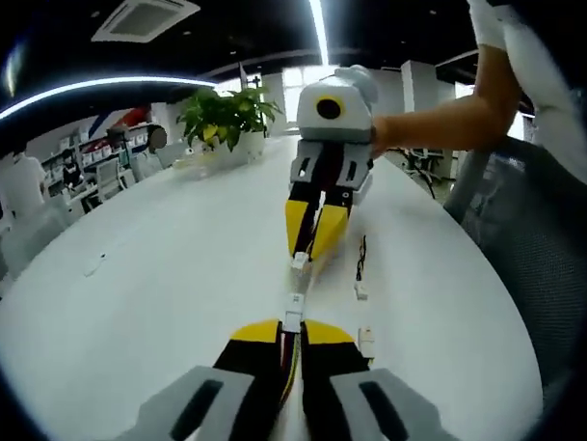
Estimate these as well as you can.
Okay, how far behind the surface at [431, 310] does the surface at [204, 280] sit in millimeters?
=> 63 mm
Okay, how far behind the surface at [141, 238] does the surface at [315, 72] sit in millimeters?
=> 4328 mm
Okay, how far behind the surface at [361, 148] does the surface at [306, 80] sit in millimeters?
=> 4579 mm
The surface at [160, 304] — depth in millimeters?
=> 164 mm
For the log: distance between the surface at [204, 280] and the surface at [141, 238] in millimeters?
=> 207 mm
